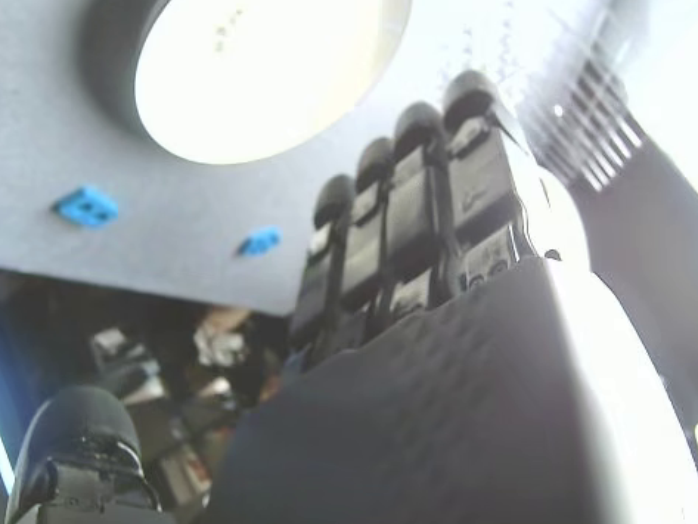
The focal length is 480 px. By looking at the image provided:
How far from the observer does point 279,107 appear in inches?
14.91

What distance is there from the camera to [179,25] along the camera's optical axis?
0.903 ft

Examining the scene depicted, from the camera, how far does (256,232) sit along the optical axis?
0.587m

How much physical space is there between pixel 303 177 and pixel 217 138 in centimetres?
17.9

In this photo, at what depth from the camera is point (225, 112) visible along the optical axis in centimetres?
35.3

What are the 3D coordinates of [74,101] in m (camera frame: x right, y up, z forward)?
(-0.160, 0.094, 0.282)

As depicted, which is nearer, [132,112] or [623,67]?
[132,112]

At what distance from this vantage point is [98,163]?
33.8 centimetres

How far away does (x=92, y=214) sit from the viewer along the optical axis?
371mm

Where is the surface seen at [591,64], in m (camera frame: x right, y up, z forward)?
(0.318, 0.260, 0.649)

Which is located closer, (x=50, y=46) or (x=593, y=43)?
(x=50, y=46)

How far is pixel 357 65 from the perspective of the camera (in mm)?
367

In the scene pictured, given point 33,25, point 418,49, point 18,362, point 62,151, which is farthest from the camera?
point 18,362

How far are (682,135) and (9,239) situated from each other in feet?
2.316

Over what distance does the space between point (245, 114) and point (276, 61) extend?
45mm

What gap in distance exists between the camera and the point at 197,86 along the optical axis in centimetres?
32.2

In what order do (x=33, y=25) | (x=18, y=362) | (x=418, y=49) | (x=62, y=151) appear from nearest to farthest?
(x=33, y=25) → (x=62, y=151) → (x=418, y=49) → (x=18, y=362)

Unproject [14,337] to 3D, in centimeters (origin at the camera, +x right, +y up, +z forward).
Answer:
(-43.2, -9.7, 61.6)

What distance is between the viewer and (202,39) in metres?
0.295

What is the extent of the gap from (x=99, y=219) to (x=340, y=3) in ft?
0.796

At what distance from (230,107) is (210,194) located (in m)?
0.120

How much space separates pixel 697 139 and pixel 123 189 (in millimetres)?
618

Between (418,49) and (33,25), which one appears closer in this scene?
(33,25)
